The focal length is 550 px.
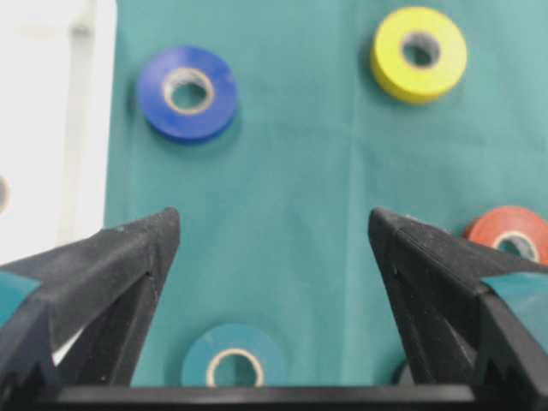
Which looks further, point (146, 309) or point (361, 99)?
point (361, 99)

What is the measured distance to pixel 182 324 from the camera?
39.0 centimetres

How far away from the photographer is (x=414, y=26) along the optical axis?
1.453ft

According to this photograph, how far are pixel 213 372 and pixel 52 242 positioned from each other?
5.87 inches

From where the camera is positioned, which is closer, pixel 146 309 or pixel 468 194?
pixel 146 309

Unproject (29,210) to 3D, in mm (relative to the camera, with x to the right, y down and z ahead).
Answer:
(-165, 6, 378)

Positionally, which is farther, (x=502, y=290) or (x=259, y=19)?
(x=259, y=19)

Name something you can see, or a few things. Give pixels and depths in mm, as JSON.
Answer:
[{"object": "teal tape roll", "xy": [233, 369], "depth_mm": 385}]

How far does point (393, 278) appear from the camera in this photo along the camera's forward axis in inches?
5.66

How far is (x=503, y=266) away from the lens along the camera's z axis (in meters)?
0.106

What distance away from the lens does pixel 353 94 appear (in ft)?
1.452

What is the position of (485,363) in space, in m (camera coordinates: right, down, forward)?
(0.037, 0.027, 0.091)

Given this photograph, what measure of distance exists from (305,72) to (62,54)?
19.2cm

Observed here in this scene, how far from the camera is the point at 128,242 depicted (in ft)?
0.421

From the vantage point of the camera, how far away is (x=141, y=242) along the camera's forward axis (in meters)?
0.135

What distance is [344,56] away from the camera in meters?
0.449

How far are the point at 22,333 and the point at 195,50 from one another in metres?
0.359

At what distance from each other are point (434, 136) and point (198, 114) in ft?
0.626
